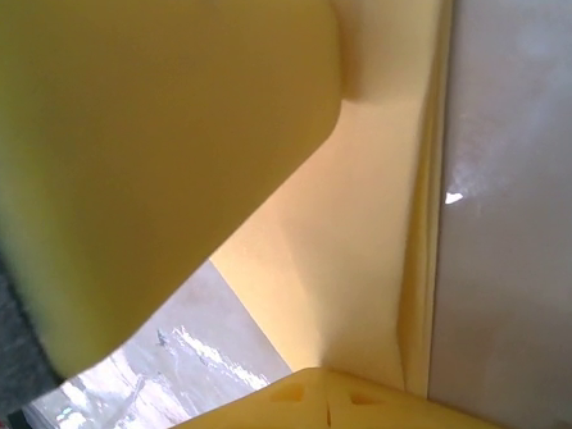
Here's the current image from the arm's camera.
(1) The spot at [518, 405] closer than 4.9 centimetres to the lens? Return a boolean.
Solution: false
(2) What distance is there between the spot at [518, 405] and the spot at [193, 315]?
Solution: about 7.7 centimetres
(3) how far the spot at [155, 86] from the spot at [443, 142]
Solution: about 3.3 centimetres
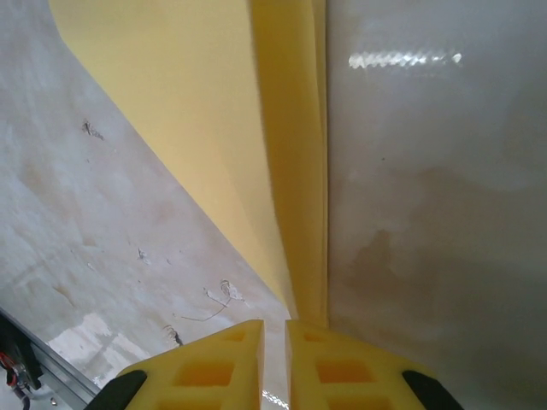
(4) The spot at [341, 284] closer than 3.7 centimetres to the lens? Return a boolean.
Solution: false
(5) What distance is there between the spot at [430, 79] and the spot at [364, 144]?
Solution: about 1.8 centimetres
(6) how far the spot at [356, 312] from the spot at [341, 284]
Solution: about 0.9 centimetres
